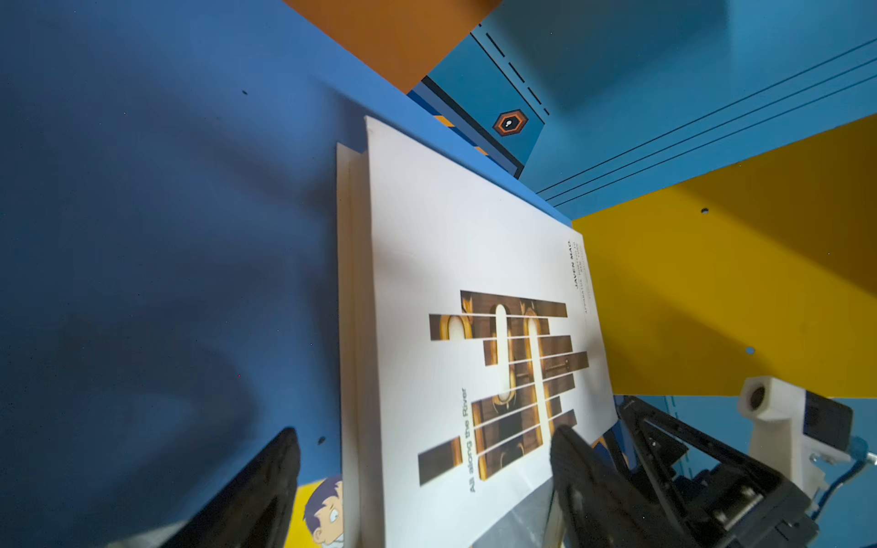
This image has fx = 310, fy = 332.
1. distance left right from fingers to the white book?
right: 2.4 centimeters
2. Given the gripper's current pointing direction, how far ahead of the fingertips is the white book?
5.8 centimeters
